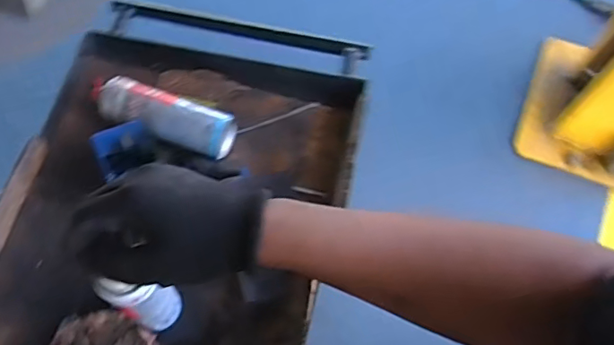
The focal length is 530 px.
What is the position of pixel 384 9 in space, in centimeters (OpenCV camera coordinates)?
(28.4, -61.7, 216.2)

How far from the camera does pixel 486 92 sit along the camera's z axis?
1.881 m

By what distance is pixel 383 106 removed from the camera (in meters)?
2.142

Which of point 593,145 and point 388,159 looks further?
point 388,159

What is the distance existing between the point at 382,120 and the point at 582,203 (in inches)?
30.15

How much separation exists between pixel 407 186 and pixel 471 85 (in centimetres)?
41.4

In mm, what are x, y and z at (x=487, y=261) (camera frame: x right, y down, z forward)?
(116, 60, 366)

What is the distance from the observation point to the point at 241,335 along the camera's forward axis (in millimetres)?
666

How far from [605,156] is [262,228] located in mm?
1524

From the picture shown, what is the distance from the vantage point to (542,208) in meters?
1.711

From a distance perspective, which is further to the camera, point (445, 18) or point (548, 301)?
point (445, 18)

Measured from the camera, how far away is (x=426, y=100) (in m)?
2.046

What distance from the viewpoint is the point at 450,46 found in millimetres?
2004

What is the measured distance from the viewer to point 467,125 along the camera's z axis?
1.908m

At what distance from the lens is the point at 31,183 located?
2.363 ft

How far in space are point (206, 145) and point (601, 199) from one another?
1273 mm

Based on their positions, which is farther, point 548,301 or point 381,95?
point 381,95

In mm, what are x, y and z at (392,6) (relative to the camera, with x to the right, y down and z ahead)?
(308, -621, 2146)

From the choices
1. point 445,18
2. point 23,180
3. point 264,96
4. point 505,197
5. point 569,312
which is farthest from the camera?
point 445,18

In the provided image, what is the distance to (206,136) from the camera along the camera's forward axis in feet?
2.467

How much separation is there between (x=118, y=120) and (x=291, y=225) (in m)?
0.483

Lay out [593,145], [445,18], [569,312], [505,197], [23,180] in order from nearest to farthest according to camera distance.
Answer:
1. [569,312]
2. [23,180]
3. [593,145]
4. [505,197]
5. [445,18]

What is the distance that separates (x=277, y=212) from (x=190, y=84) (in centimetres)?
50.3
